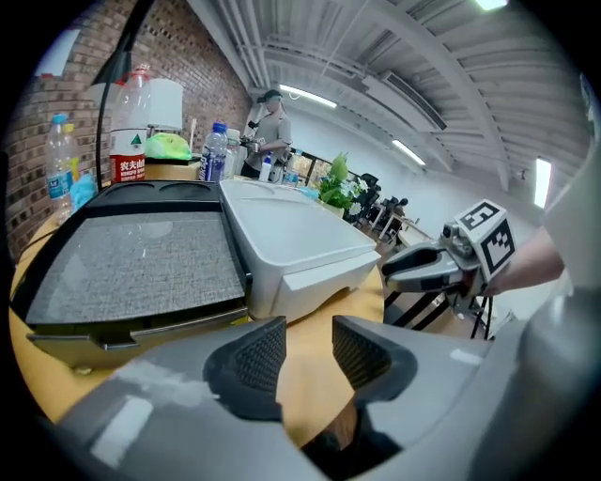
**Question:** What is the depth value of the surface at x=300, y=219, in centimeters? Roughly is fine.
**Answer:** 20 centimeters

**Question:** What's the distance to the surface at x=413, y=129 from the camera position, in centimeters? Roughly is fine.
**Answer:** 205 centimeters

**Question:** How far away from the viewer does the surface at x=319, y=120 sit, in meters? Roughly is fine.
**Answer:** 3.09 meters

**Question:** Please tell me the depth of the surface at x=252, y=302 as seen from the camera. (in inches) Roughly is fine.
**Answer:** 5 inches

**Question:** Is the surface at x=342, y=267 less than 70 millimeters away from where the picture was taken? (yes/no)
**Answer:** no

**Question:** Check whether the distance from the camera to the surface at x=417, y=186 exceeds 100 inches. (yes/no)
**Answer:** yes

